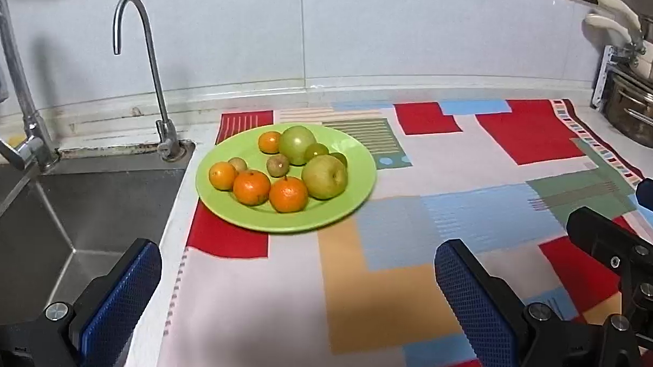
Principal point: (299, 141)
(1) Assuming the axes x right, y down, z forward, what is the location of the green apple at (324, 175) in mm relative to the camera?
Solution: [28, 31, 351]
